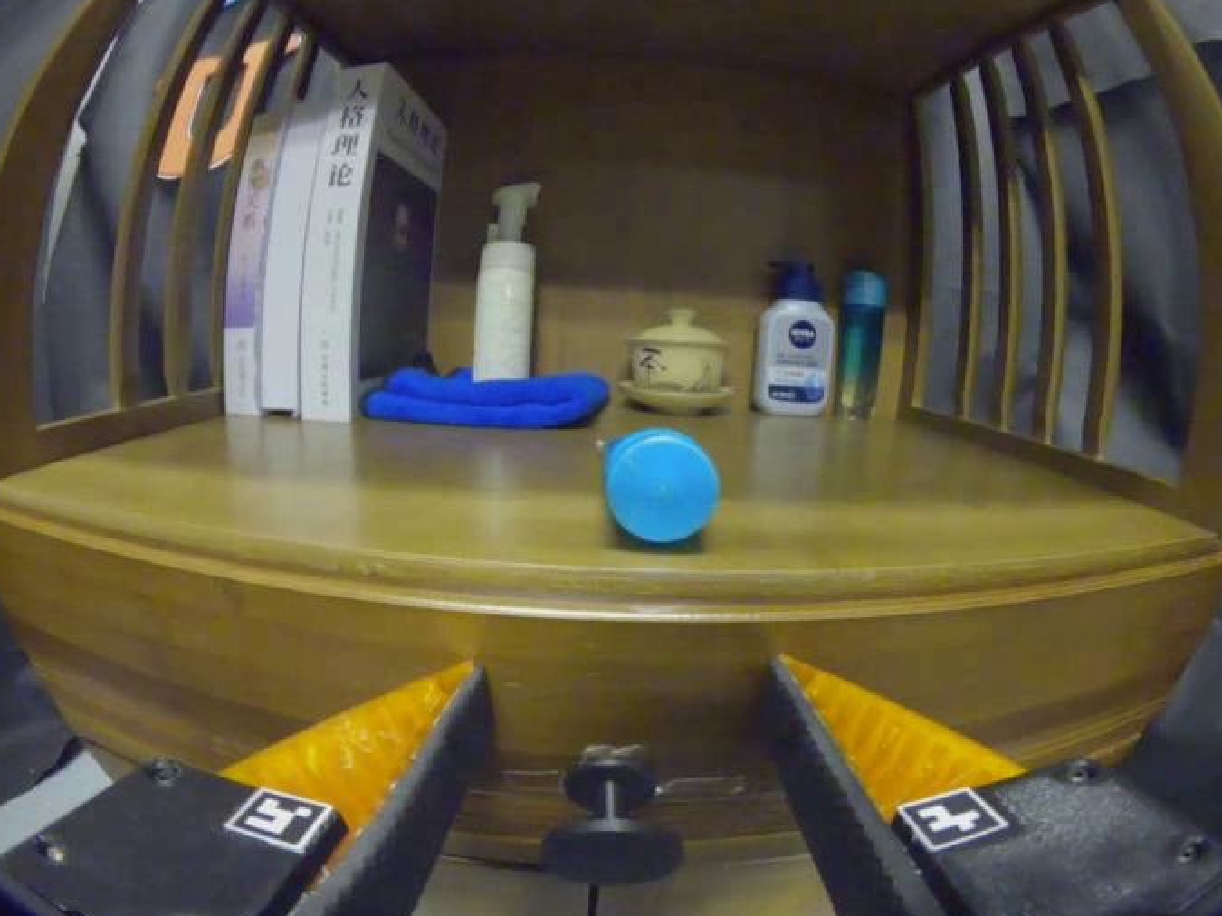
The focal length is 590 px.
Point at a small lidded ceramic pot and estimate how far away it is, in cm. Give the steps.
Position in the image: (676, 359)
Edge pixels: (627, 365), (726, 357)
Size in pixels = sqrt((726 - 627)^2 + (365 - 357)^2) = 99 px
Real size: about 7.3 cm
Depth = focal length * real size / size in pixels = 590 * 7.3 / 99 = 43.5 cm
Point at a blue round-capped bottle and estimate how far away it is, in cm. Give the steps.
Position in the image: (661, 486)
Edge pixels: (605, 488), (719, 488)
Size in pixels = 719 - 605 = 114 px
Real size: about 2.9 cm
Depth = focal length * real size / size in pixels = 590 * 2.9 / 114 = 15.0 cm
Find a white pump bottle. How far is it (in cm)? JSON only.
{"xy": [505, 290], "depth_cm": 42.1}
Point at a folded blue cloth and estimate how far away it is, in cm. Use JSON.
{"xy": [486, 399], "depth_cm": 34.3}
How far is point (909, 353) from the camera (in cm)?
46.7
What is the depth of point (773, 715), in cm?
12.3
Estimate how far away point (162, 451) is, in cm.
21.4
